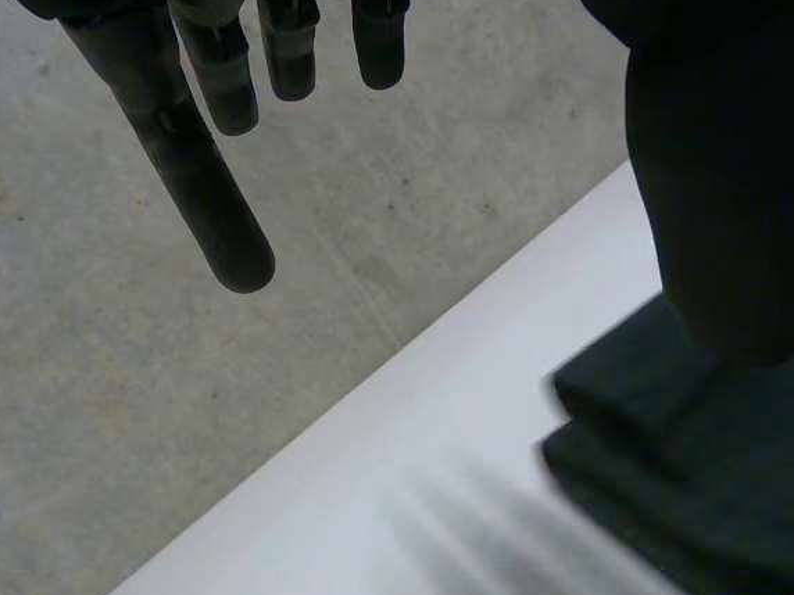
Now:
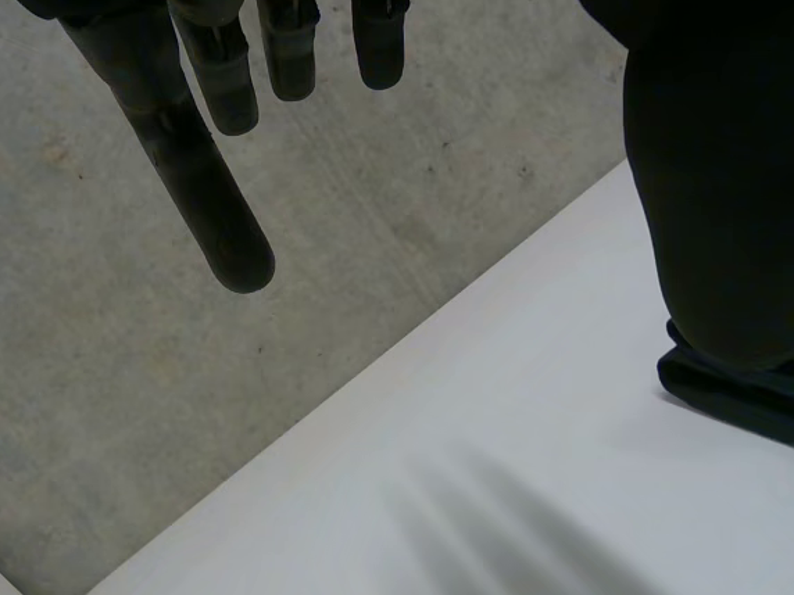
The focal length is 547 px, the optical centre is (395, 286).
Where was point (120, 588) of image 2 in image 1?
out of view
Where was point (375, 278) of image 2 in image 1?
[335, 318]
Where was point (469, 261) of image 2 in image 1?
[433, 299]
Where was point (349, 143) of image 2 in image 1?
[306, 181]
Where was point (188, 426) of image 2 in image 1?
[135, 480]
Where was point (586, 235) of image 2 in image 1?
[548, 273]
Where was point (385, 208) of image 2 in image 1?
[344, 247]
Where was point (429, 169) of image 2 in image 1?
[390, 207]
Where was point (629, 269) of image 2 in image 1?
[589, 313]
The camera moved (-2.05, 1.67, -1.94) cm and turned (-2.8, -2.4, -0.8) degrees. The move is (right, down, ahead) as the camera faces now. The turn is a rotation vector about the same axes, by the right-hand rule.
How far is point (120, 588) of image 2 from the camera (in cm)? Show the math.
Same point in image 1: out of view, so can't triangulate
Depth by eye: about 55.6 cm
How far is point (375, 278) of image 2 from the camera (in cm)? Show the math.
Same point in image 1: (335, 318)
Lens distortion: small
Corrected for the turn = (335, 318) rotated by (2.8, 2.4, 0.8) degrees = (358, 290)
Parallax in x = 358 - 375 = -17 px
Pixels from centre = 358 - 395 = -37 px
Depth = (focal length * move right - pixels from centre * move ahead) / parallax = (547 * (-2.05) - (-37) * (-1.94)) / (-17) = (-1121.35 - 71.78) / (-17) = -1193.13 / (-17) = 70.2 cm
